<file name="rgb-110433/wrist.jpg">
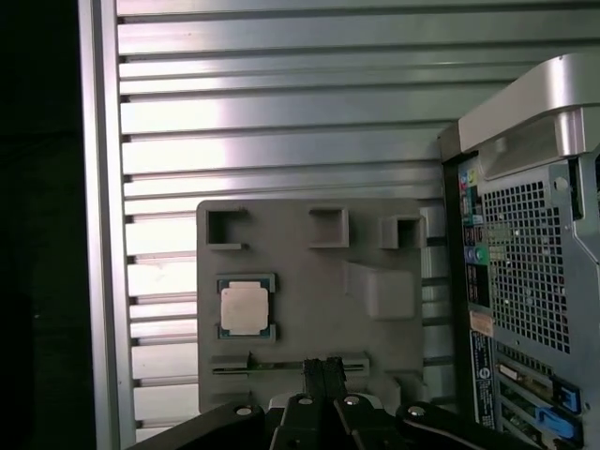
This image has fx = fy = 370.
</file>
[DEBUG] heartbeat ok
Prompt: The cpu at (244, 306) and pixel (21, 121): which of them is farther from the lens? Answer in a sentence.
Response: Comparing the cpu at (244, 306) with pixel (21, 121), the object at greater depth is pixel (21, 121).

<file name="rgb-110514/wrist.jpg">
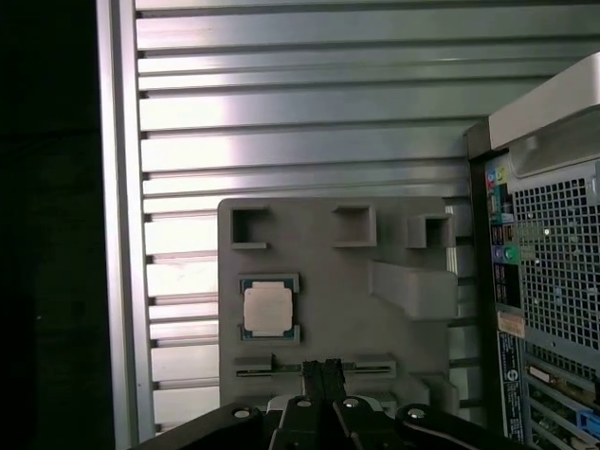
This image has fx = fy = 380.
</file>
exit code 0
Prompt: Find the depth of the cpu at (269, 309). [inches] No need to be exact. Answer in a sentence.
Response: The camera is separated from the cpu at (269, 309) by 13 inches.

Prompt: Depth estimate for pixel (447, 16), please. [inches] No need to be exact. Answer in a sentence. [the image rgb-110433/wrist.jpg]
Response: Judging by eye, pixel (447, 16) is 15 inches from the camera.

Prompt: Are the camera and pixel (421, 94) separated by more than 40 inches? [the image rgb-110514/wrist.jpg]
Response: no

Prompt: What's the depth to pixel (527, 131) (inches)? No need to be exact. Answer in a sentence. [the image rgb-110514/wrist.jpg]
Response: Pixel (527, 131) sits 11 inches from the camera.

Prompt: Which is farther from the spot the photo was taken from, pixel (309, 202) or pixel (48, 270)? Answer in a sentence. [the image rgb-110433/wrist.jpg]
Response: Between pixel (309, 202) and pixel (48, 270), the one lying at greater depth is pixel (48, 270).

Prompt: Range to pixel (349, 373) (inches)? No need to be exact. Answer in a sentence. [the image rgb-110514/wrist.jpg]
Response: The distance between the lens and pixel (349, 373) is 13 inches.

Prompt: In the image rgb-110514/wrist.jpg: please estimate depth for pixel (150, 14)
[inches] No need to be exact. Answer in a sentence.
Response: Judging by eye, pixel (150, 14) is 14 inches from the camera.

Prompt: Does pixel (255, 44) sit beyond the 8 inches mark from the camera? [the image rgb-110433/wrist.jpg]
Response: yes

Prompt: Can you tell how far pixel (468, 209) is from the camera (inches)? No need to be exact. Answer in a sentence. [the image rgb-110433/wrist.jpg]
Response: Judging by eye, pixel (468, 209) is 13 inches from the camera.

